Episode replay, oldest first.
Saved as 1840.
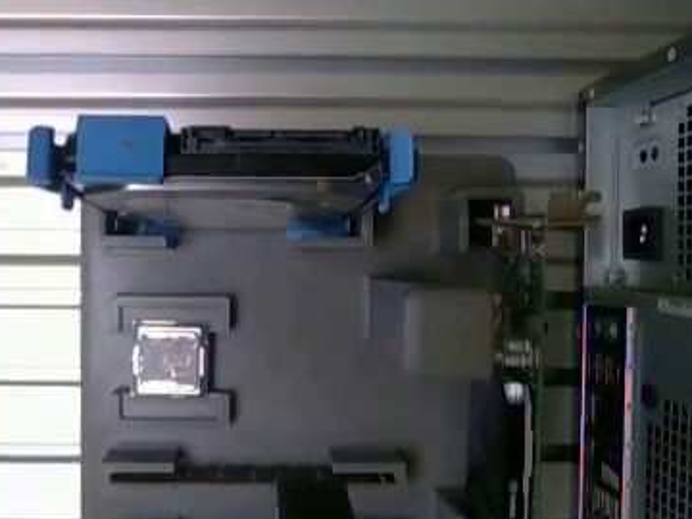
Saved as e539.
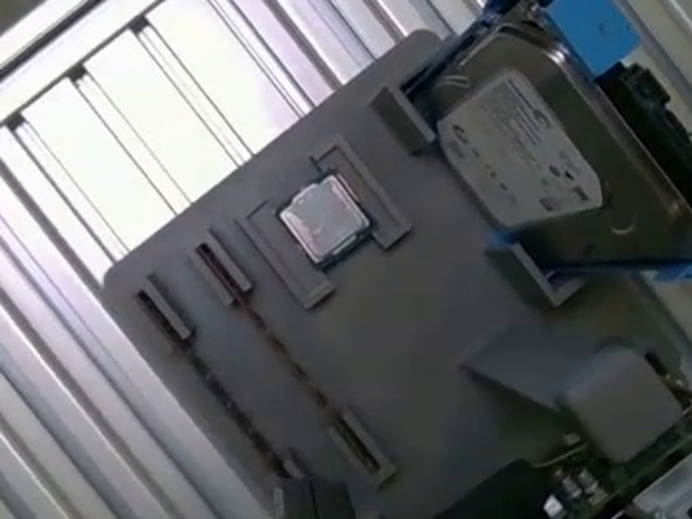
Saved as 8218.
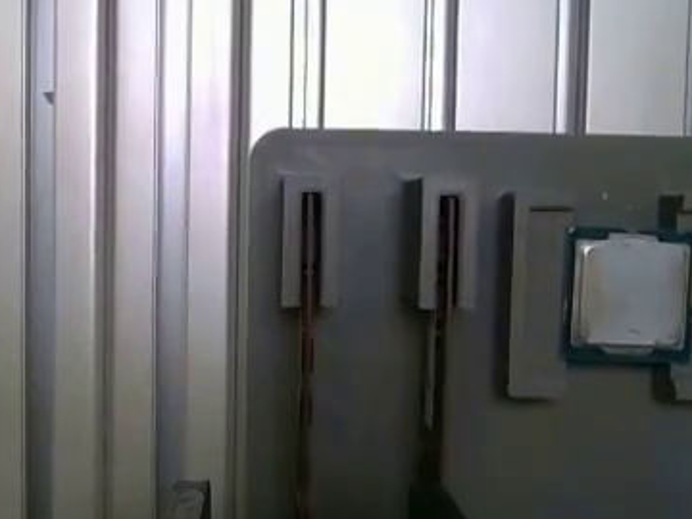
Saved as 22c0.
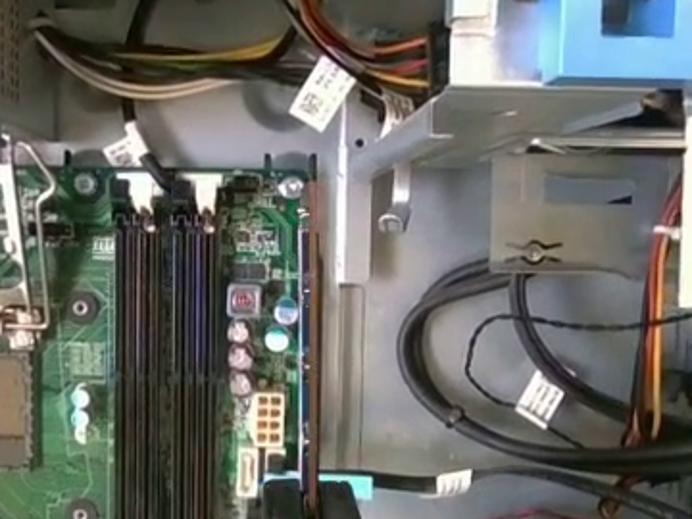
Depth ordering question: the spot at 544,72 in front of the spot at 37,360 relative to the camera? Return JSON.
{"value": true}

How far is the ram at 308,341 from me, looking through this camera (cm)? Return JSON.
{"value_cm": 27.6}

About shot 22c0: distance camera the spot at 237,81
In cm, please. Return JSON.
{"value_cm": 26.8}

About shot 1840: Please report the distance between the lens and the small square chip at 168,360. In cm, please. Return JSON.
{"value_cm": 35.8}

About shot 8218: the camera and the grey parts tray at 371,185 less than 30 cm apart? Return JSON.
{"value": true}

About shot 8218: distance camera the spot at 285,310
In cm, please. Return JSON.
{"value_cm": 21.8}

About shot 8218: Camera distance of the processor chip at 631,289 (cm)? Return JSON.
{"value_cm": 21.8}

